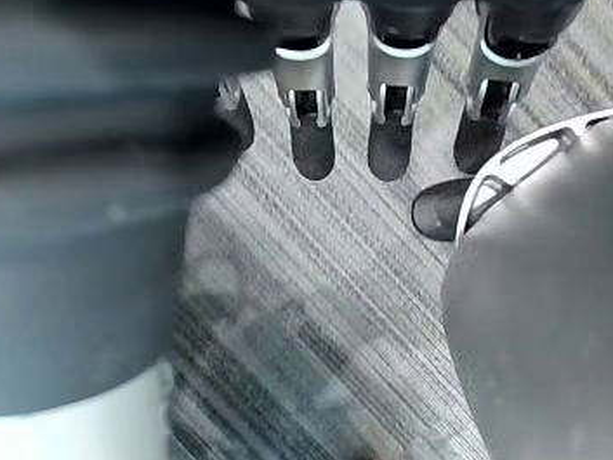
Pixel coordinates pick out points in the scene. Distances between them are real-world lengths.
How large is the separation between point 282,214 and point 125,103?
1.856 feet

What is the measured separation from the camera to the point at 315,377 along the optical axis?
0.620 meters

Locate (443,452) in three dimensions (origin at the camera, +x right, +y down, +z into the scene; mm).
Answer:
(166, 269, 599)

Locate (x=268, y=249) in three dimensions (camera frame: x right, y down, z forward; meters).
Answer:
(-0.044, 0.023, 0.622)

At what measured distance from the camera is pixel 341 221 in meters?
0.608

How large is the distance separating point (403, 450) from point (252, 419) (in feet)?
0.621

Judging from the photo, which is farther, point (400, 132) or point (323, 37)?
point (400, 132)

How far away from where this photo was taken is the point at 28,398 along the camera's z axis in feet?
0.225

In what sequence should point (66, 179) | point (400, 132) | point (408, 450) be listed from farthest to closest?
point (408, 450)
point (400, 132)
point (66, 179)

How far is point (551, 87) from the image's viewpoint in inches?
22.41

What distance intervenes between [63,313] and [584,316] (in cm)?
10.0

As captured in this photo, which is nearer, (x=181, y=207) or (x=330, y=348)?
(x=181, y=207)

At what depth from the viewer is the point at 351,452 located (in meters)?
0.615

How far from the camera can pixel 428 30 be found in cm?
13.9

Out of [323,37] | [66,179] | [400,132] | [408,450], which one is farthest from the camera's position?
[408,450]

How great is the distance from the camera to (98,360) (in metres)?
0.070

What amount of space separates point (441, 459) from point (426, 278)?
223mm

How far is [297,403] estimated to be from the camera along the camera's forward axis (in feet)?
2.044

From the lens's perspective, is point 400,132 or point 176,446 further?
point 176,446

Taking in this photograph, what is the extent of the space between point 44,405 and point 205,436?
0.627 m

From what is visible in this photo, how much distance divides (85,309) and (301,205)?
0.550 metres

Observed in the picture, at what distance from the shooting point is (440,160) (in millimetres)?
595

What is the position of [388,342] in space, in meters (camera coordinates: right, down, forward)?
(0.097, 0.134, 0.607)
